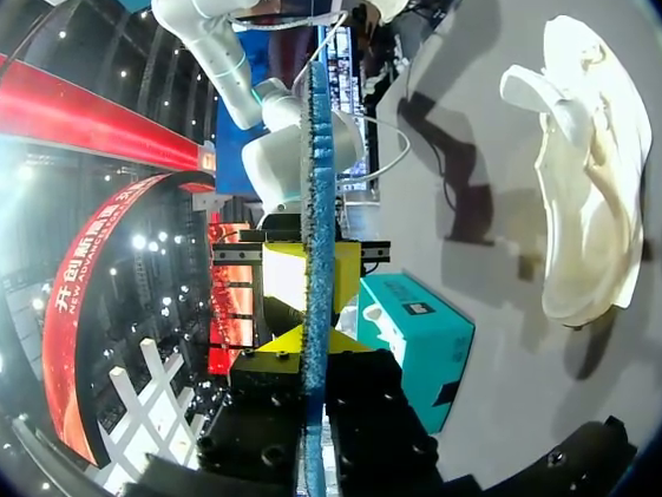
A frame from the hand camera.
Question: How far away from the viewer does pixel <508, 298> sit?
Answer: Estimated at 29.7cm.

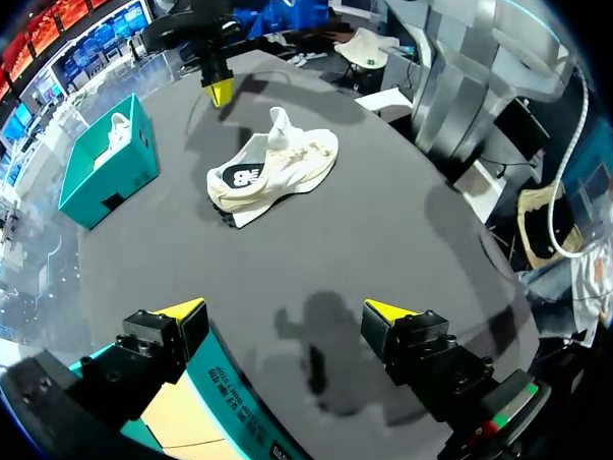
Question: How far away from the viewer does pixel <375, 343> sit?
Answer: Estimated at 9.3cm.

